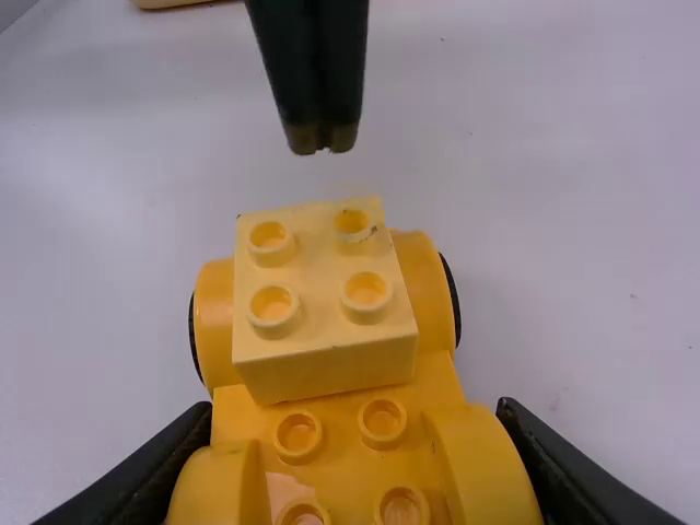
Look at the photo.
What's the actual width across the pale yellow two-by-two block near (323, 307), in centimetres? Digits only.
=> 3.3
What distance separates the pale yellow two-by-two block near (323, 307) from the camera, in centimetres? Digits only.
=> 7.9
